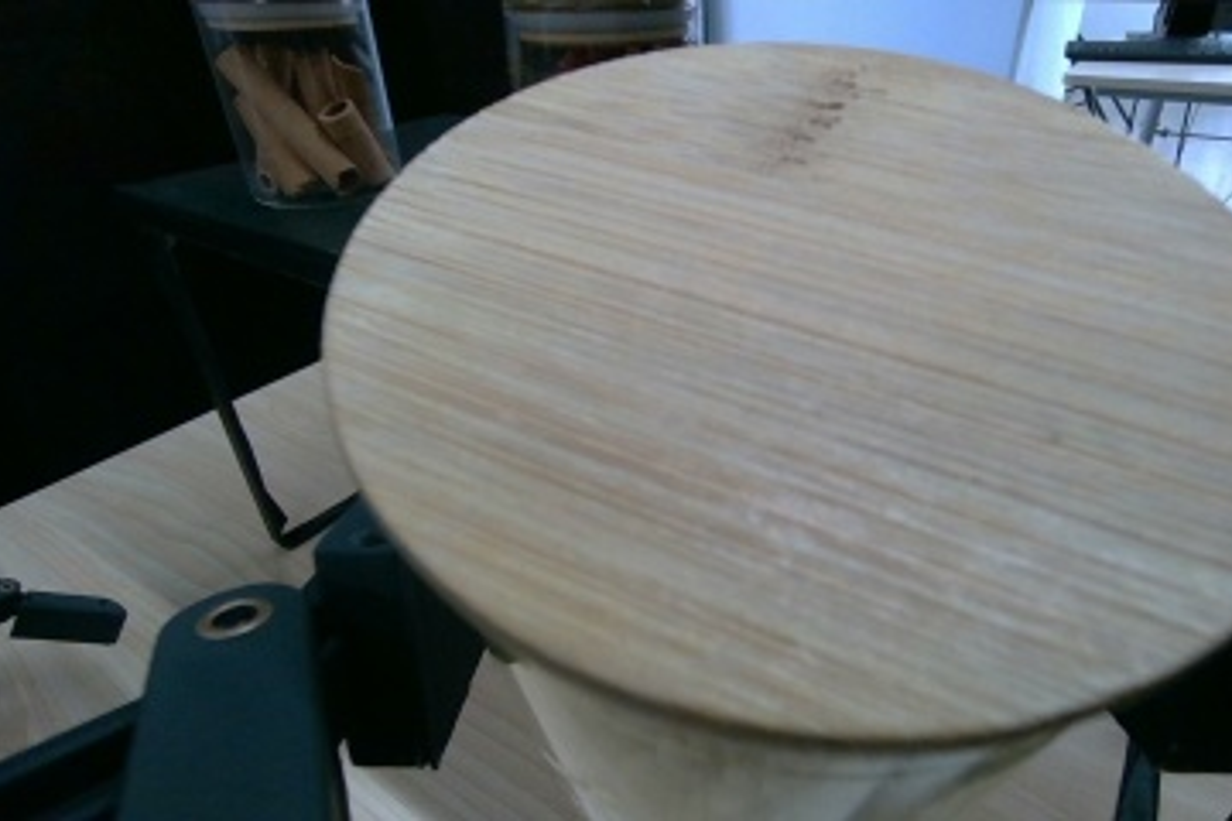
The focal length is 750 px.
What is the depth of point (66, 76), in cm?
99.9
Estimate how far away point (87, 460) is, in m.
1.165
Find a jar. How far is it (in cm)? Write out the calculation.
Pixel: (289, 49)
Endpoints: (226, 109), (380, 76)
Apparent span = sqrt((380 - 226)^2 + (109 - 76)^2) = 157 px
True span ≈ 6.2 cm
Distance from the camera = focal length * true span / apparent span = 750 * 6.2 / 157 = 29.6 cm
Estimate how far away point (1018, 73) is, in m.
1.561
